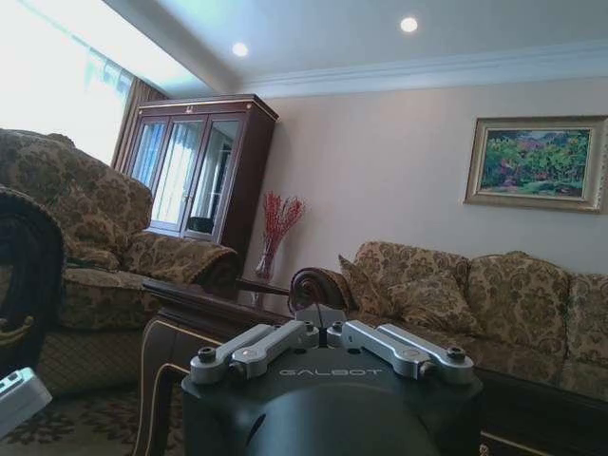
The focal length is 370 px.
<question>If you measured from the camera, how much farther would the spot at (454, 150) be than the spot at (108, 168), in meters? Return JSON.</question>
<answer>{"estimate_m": 0.82}</answer>
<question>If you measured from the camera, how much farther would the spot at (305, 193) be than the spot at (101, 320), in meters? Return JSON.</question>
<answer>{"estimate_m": 2.04}</answer>
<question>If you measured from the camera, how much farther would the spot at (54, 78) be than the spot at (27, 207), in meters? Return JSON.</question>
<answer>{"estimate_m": 2.37}</answer>
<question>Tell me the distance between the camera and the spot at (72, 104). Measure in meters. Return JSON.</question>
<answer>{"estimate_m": 3.62}</answer>
